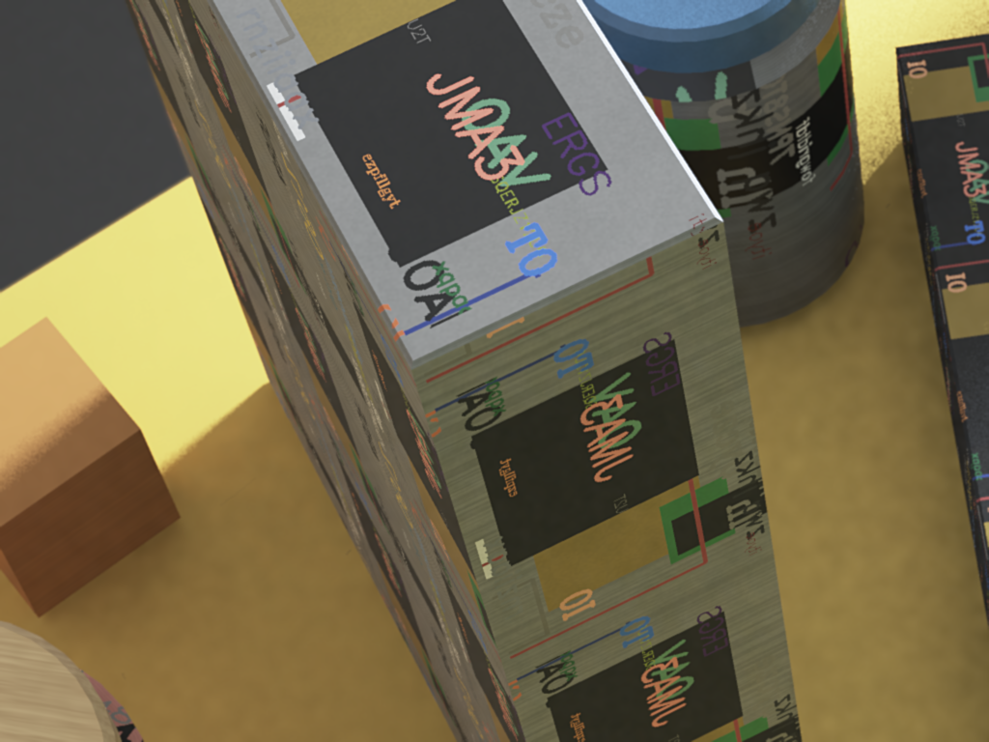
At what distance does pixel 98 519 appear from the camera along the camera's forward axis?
2.588ft

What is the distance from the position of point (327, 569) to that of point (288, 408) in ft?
0.130

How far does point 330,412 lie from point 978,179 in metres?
0.189

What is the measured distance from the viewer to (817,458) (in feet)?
2.603

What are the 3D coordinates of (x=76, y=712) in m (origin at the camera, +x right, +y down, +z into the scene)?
(-0.081, 0.066, 0.650)

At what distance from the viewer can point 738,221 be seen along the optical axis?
2.532 ft

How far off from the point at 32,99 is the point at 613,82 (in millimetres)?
1627

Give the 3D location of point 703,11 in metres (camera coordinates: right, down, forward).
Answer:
(0.045, -0.077, 0.720)

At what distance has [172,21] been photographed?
0.609m

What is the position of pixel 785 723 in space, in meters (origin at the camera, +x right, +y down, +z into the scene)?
(0.054, 0.065, 0.626)

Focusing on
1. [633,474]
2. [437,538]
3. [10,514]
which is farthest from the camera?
[10,514]

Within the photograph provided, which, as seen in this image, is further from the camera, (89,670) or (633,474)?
(89,670)

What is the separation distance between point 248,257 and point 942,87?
191 mm

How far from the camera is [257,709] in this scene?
779 mm

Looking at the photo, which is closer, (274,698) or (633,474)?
(633,474)

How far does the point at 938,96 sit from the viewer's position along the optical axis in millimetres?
796

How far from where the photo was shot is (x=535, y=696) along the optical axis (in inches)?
22.66

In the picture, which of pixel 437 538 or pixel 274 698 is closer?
pixel 437 538

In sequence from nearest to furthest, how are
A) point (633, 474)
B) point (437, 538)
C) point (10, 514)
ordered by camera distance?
point (633, 474) → point (437, 538) → point (10, 514)

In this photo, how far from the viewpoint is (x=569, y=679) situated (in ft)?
1.891

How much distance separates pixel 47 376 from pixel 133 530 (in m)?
0.044

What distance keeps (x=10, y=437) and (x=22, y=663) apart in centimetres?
13.0

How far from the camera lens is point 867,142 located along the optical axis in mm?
840
